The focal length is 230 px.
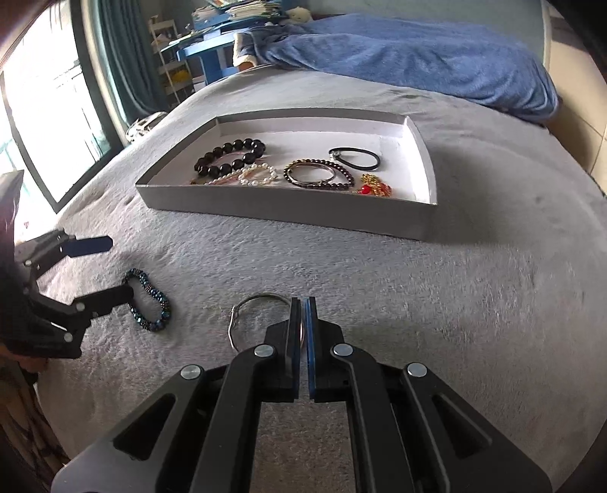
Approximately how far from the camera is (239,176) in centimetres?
23.2

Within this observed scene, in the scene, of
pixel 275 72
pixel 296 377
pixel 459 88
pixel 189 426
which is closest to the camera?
pixel 189 426

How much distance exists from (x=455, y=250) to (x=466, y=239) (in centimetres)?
2.0

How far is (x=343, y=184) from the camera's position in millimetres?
208

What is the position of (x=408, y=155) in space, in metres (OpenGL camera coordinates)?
(0.126, 0.109, -0.236)

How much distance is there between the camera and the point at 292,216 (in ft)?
0.60

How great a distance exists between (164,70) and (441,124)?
7.250 feet

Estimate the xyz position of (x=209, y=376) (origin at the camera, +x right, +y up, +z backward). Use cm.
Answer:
(-3.2, -4.5, -6.9)

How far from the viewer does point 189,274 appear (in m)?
0.17

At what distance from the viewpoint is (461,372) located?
0.10 m

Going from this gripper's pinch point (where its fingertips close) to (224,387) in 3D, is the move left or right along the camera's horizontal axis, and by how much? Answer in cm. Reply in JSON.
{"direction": "left", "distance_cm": 2.4}

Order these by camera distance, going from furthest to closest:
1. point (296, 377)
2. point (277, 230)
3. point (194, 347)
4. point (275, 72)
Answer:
1. point (275, 72)
2. point (277, 230)
3. point (194, 347)
4. point (296, 377)

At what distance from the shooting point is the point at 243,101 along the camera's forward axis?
0.49m

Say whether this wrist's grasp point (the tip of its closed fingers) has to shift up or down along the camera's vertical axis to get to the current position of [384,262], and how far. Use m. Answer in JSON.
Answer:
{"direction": "up", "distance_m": 0.027}

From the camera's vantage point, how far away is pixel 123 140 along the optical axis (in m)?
1.41

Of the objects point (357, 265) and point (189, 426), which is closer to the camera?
point (189, 426)

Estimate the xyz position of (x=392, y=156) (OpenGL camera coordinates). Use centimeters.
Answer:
(10.8, 10.8, -24.3)

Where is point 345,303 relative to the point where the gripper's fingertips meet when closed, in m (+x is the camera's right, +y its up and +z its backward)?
(0.027, 0.003, -0.012)

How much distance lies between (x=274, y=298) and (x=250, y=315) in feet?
0.06

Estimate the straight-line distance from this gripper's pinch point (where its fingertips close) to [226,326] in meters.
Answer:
0.05

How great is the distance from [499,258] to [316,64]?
94.7 cm

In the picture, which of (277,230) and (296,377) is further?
(277,230)

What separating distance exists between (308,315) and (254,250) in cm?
8.7

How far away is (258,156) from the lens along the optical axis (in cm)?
26.0

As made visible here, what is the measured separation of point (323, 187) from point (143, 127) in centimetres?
172.0

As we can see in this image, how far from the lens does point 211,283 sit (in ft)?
0.52
